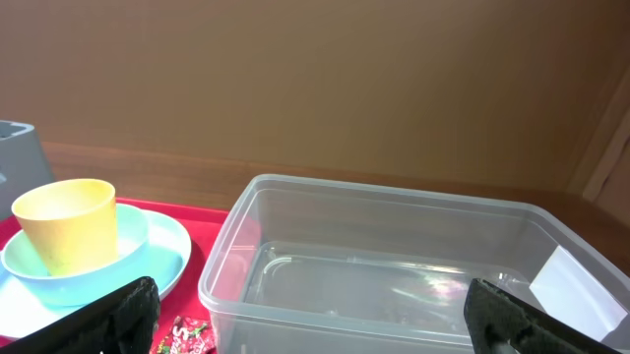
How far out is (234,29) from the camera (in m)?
0.522

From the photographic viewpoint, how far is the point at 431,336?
18.7 centimetres

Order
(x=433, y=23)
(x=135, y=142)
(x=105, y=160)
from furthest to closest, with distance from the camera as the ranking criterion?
(x=135, y=142) > (x=105, y=160) > (x=433, y=23)

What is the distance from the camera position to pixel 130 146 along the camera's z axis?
62.1 cm

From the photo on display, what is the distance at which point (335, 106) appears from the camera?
573 millimetres

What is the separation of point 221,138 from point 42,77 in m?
0.333

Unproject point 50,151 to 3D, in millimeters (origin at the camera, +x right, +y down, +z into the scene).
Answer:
(-484, -45, 586)

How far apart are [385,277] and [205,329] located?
0.643 ft

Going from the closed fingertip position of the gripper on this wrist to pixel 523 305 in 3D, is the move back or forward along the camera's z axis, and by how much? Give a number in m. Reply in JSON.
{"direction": "back", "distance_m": 0.021}

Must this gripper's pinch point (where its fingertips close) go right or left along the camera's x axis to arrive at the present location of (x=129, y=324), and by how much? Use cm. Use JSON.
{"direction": "left", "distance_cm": 4.6}

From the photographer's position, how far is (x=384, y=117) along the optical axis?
57.7cm

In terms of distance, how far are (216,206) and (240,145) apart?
178 millimetres

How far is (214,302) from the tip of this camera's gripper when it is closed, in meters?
0.121

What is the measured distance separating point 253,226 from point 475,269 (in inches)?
10.18

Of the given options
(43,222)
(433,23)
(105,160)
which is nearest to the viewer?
(43,222)

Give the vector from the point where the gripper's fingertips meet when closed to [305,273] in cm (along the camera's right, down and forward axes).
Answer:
(-0.7, 7.5, 26.2)

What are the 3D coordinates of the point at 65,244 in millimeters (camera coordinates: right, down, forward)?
(-213, 59, 273)

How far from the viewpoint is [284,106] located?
22.69 inches

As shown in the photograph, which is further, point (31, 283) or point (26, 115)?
point (26, 115)

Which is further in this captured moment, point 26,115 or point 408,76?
point 26,115

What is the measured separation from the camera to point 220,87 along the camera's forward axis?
56.5 cm

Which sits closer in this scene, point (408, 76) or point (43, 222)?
point (43, 222)

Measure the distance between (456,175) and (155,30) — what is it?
60.1cm

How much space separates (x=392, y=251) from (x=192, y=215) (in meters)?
0.261

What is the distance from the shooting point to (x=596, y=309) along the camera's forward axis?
0.853ft

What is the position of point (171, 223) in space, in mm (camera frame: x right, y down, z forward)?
(-166, 57, 378)

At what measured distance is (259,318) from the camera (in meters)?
0.188
